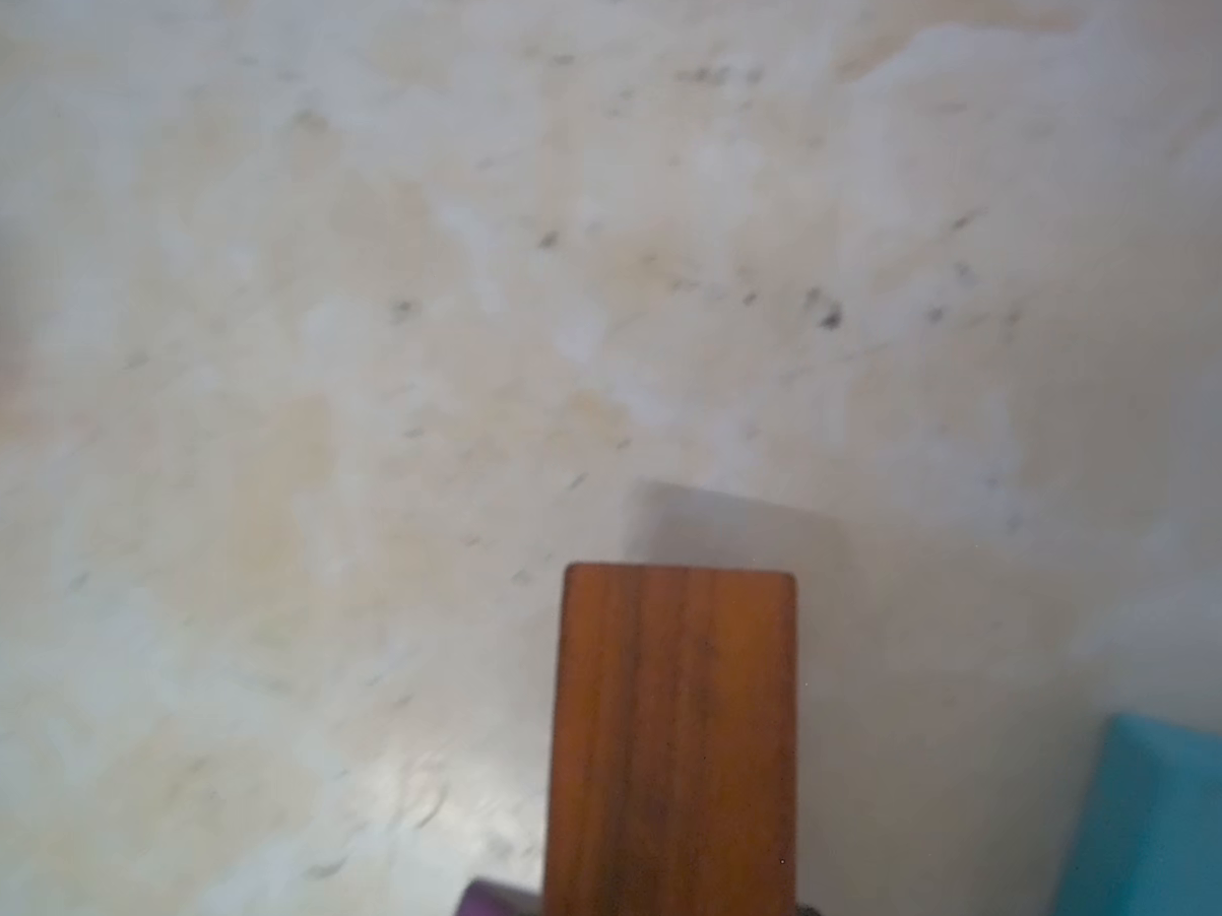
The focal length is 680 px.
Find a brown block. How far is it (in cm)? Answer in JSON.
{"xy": [671, 805], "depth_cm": 7.5}
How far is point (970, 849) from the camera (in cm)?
9.5
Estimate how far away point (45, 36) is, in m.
0.106
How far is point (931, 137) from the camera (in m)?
0.085
